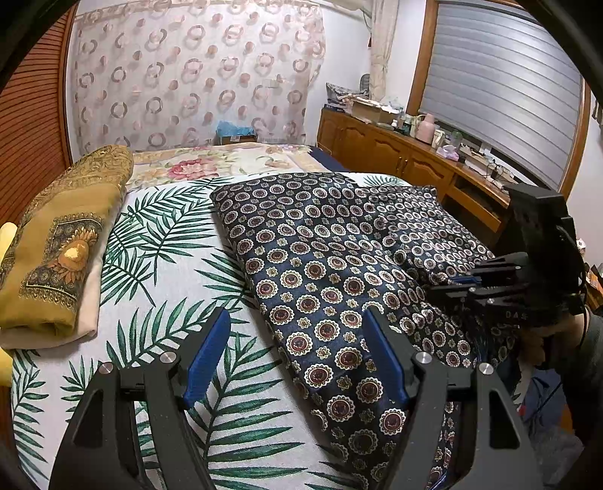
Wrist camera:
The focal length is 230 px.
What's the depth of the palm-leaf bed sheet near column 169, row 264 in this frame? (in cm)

19.2 centimeters

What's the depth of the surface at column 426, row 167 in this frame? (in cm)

122.9 centimeters

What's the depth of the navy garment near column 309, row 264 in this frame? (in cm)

19.0 centimeters

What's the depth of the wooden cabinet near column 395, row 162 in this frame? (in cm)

142.6 centimeters

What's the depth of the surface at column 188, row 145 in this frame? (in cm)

167.3 centimeters

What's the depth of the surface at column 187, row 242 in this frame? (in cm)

21.7 centimeters

